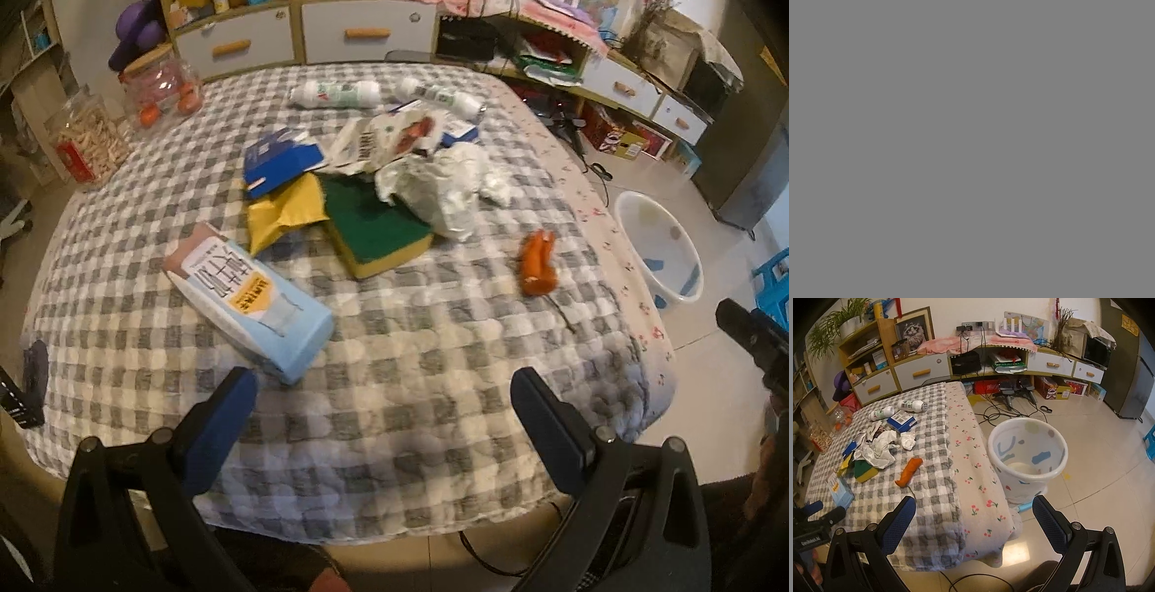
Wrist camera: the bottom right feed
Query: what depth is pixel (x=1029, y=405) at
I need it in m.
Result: 0.898
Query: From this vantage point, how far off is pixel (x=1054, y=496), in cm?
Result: 50.9
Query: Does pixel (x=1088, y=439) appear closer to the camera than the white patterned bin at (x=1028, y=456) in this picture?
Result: nope
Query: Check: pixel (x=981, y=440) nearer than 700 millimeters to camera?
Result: yep
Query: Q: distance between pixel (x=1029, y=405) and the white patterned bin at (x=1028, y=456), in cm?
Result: 63.1
